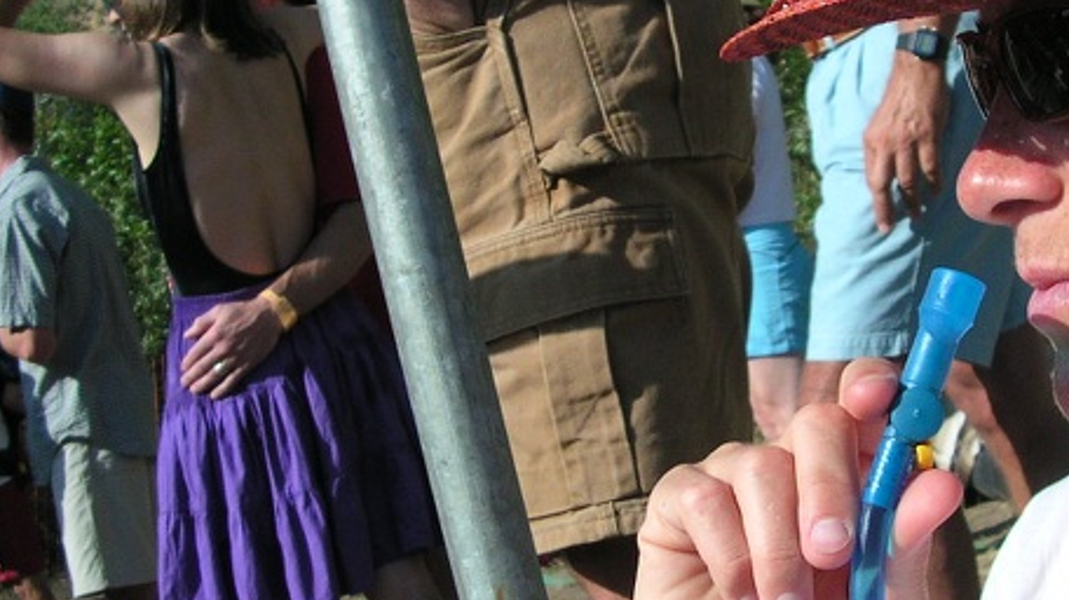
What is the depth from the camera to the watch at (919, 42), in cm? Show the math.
Opposite edges: (895, 40), (950, 47)
True size across the line of sight ≈ 6.6 cm
Size in pixels = √((950 - 895)² + (47 - 40)²) = 55 px
Focal length ≈ 1980 px
Distance from the camera = focal length × true size / size in pixels = 1980 × 6.6 / 55 = 237.6 cm
